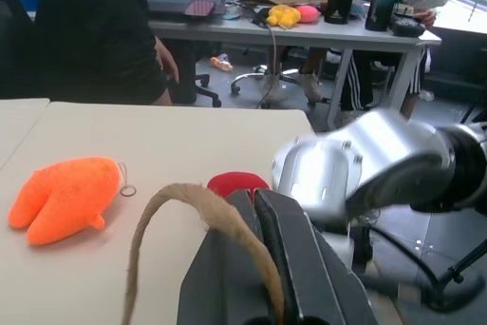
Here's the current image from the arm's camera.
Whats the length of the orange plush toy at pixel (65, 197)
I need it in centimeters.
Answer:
12.3
